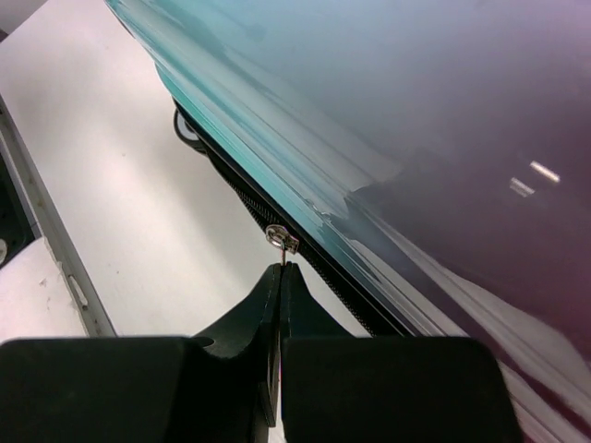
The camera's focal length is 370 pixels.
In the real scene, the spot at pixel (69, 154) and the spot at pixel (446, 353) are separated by 447 millimeters, point to point.
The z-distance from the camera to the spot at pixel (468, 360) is 32 millimeters.
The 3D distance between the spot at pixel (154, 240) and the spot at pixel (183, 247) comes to 31 millimeters.
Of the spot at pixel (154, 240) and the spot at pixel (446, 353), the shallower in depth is the spot at pixel (446, 353).
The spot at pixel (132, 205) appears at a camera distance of 338 millimeters.
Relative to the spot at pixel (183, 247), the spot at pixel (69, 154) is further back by 81 millimeters.
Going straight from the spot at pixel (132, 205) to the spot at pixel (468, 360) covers 351 millimeters.
